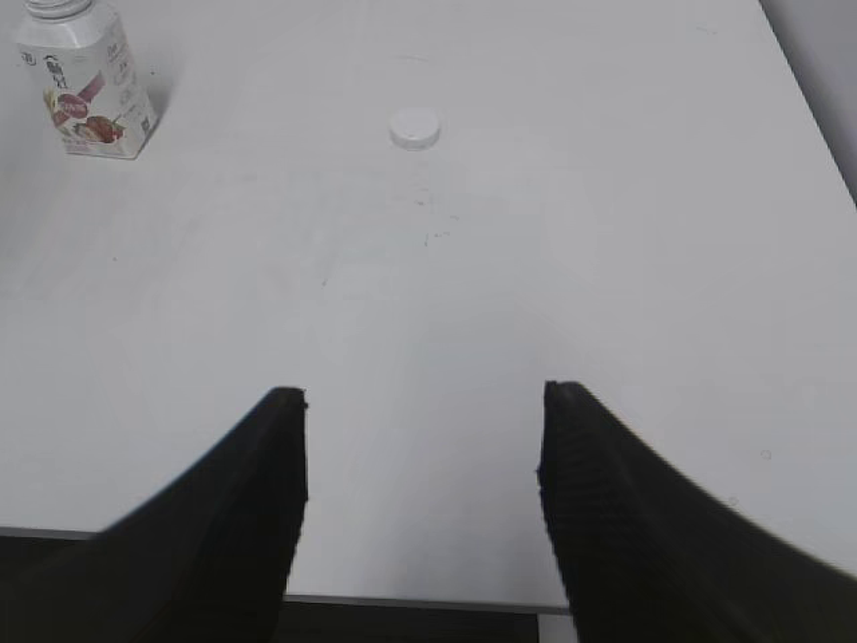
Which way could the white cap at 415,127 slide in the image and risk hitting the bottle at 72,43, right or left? Left.
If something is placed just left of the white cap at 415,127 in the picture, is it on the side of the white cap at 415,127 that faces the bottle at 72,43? Yes.
